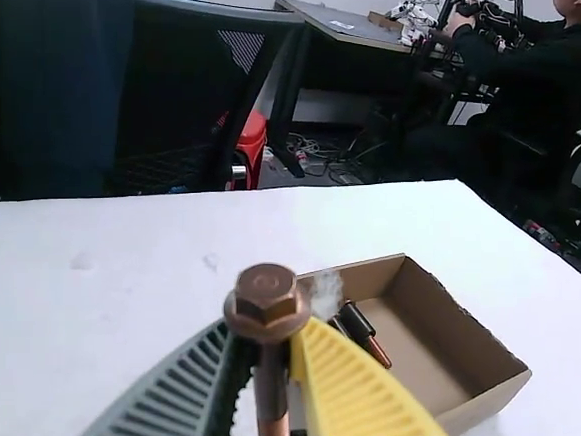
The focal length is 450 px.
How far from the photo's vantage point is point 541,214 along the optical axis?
164.9 cm

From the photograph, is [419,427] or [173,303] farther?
[173,303]

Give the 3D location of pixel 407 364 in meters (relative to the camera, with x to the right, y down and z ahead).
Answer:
(0.123, 0.154, 0.473)

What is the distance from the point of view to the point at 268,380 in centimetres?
13.0

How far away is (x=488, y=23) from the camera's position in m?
1.860

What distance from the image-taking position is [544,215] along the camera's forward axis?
1.648 m

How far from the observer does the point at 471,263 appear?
671mm

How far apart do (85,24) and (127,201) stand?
0.218m

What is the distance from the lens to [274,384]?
0.131 m

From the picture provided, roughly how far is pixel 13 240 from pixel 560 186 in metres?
1.771

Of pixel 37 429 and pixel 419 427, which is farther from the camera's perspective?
pixel 37 429

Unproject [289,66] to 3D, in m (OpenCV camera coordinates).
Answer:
(-0.005, -0.740, 2.223)

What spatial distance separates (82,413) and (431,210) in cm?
60.7

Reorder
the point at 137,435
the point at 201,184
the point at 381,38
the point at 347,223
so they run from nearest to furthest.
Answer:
the point at 137,435
the point at 347,223
the point at 201,184
the point at 381,38

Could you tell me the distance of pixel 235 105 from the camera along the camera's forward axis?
880 mm

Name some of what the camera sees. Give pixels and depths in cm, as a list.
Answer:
- copper bolt (267, 305): 10.8 cm

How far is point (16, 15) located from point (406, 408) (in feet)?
1.968

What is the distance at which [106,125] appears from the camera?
2.123ft
